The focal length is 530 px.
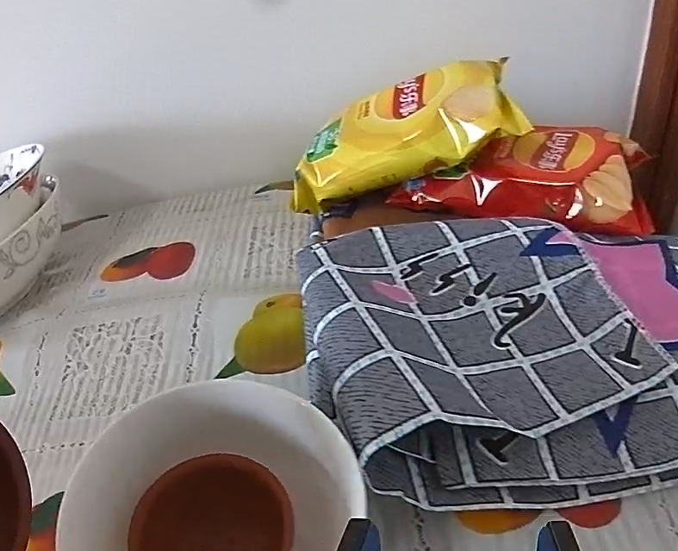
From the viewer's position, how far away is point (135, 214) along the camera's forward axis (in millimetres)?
513

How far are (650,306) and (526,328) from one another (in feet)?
0.256

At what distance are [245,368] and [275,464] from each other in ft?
0.366

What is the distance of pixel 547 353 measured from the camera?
26.1 centimetres

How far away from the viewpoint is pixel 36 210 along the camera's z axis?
0.424 meters

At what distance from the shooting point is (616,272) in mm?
288

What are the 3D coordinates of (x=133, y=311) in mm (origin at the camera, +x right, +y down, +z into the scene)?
(-153, 19, 374)

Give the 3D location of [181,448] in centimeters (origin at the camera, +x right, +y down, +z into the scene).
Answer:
(-7.2, 7.1, 21.8)

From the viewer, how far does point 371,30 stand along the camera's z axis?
47.4cm

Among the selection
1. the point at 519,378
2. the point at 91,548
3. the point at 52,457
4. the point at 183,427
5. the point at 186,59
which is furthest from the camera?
the point at 186,59

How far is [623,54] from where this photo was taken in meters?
0.483

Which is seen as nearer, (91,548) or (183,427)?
(91,548)

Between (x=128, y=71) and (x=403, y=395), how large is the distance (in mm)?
442

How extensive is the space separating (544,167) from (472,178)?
0.181 feet

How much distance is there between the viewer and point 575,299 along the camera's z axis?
28.4cm

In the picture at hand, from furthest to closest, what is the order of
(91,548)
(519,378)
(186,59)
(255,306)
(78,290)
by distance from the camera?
(186,59) → (78,290) → (255,306) → (519,378) → (91,548)

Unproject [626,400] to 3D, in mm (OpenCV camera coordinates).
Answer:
(144, 59, 234)

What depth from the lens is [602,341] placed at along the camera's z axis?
0.260m

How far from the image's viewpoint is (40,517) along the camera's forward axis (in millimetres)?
241

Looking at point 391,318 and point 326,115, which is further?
point 326,115

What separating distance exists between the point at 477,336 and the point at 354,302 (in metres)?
0.068

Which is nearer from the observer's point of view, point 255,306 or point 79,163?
point 255,306

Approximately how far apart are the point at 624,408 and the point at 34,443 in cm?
34.5
